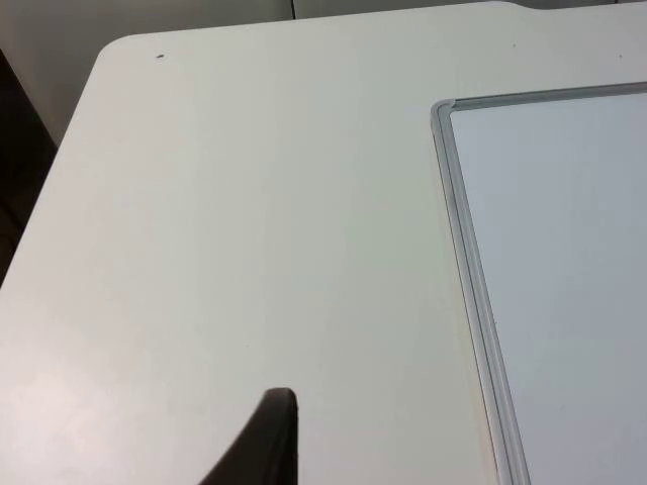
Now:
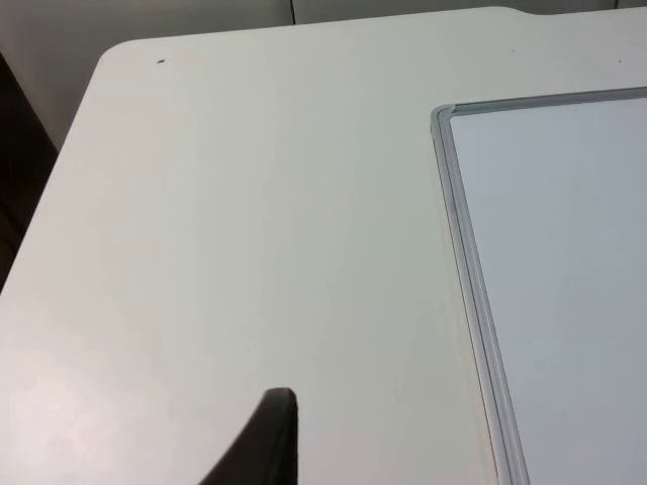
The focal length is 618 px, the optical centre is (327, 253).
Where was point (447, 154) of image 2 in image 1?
[447, 149]
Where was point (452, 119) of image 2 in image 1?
[452, 114]
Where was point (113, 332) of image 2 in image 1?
[112, 329]
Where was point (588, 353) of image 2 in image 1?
[589, 349]
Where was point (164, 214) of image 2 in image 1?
[163, 210]
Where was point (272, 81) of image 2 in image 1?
[272, 76]
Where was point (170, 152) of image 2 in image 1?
[169, 147]
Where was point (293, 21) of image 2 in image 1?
[293, 16]
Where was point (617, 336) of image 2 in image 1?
[617, 332]
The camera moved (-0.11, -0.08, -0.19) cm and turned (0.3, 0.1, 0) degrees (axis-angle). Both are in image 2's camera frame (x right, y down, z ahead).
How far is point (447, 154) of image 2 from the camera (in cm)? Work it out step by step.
Match in image 1: (447, 149)
Lens distortion: small
With the camera's turn undone = (447, 149) rotated by (-0.3, -0.1, 0) degrees = (446, 152)
Disparity in y = 152 − 154 = -2 px, too small to triangulate
Depth ≈ 56.5 cm
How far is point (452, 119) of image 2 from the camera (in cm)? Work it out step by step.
Match in image 1: (452, 114)
Lens distortion: small
With the camera's turn undone = (452, 114) rotated by (-0.3, -0.1, 0) degrees = (451, 117)
Disparity in y = 117 − 119 = -2 px, too small to triangulate
Depth ≈ 59.5 cm
